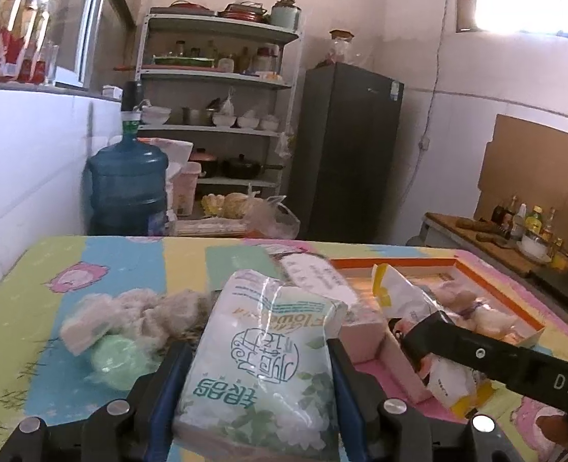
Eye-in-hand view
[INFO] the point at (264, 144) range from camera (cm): 225
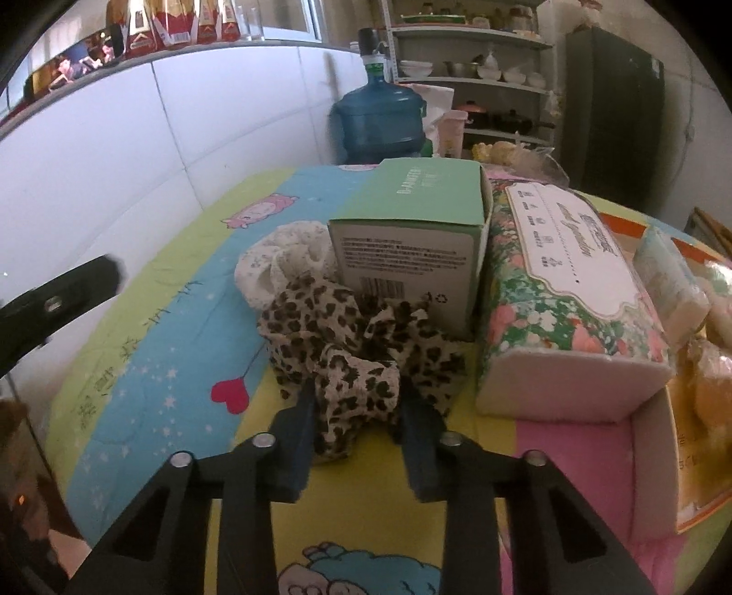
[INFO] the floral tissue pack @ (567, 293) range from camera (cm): 8
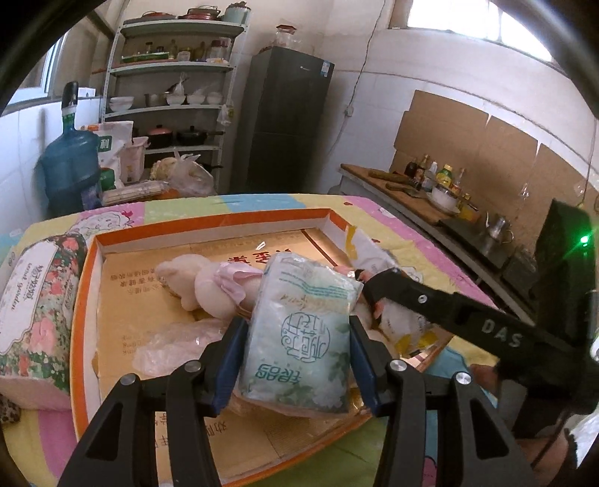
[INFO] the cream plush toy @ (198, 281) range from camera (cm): 14
